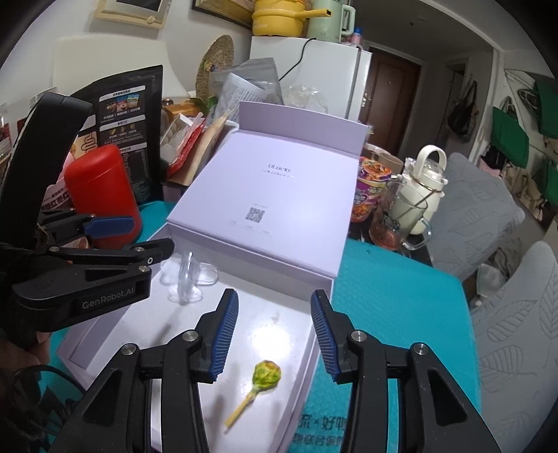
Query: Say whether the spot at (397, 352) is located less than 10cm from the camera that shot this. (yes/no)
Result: Yes.
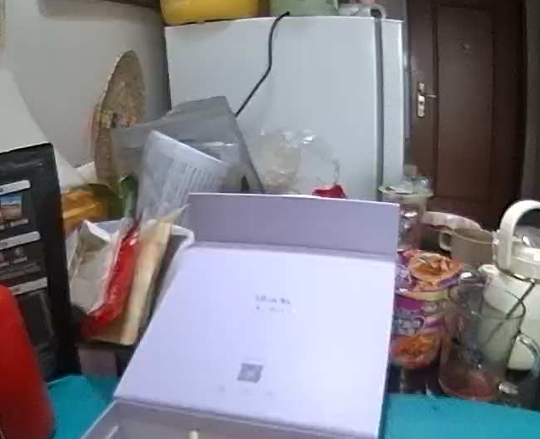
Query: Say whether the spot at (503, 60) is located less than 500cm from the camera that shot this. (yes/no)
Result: Yes.
